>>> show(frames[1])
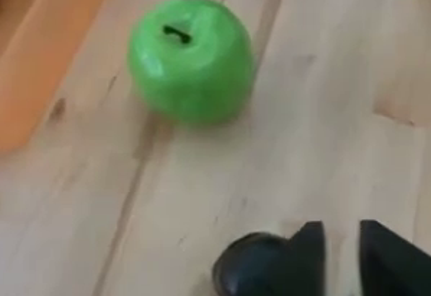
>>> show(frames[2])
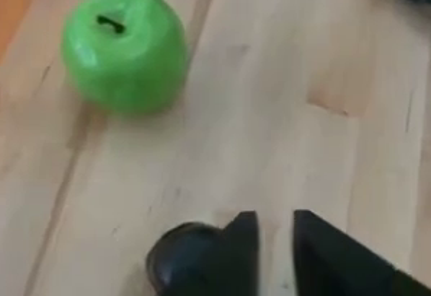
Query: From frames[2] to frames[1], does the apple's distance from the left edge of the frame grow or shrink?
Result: grow
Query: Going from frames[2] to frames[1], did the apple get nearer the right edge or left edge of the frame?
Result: right edge
